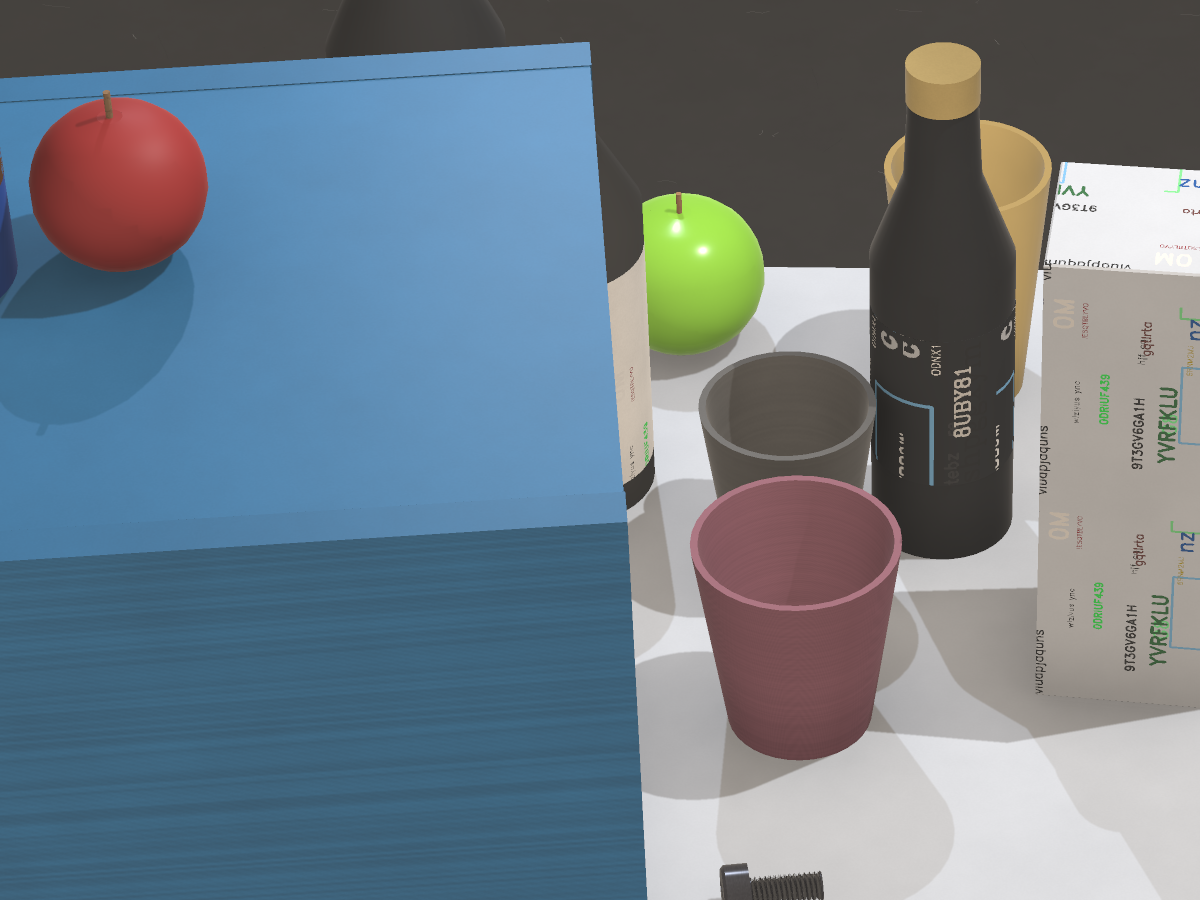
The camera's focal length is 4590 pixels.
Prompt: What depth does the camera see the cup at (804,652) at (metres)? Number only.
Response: 1.80

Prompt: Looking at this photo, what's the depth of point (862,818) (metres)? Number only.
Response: 1.82

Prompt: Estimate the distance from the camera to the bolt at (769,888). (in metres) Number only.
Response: 1.77

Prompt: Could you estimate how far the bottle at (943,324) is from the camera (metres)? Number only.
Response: 1.86

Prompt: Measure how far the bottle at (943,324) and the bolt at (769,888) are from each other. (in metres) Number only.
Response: 0.25

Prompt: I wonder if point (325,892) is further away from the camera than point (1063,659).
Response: no

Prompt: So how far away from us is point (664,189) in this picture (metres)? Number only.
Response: 3.31

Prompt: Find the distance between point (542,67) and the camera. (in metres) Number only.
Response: 1.69

